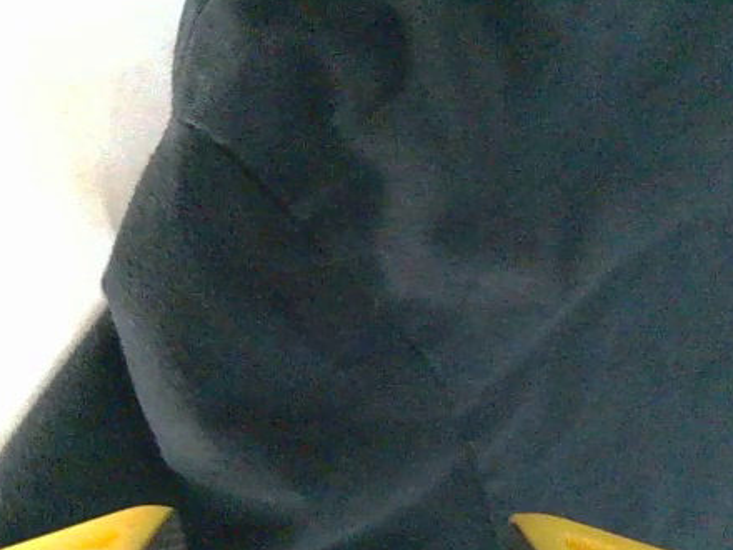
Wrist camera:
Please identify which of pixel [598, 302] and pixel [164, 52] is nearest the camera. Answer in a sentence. I'd say pixel [164, 52].
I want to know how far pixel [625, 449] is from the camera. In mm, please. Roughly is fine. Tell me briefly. Roughly 238 millimeters from the viewpoint.
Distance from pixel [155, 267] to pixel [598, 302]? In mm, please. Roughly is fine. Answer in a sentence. My estimate is 139 millimeters.
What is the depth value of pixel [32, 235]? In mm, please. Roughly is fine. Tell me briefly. Close to 134 millimeters.
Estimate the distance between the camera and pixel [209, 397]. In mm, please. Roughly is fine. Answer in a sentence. I'd estimate 142 millimeters.
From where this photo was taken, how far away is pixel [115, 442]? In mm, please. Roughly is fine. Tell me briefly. 148 millimeters.
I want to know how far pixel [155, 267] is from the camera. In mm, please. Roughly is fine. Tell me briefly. Depth: 130 millimeters.
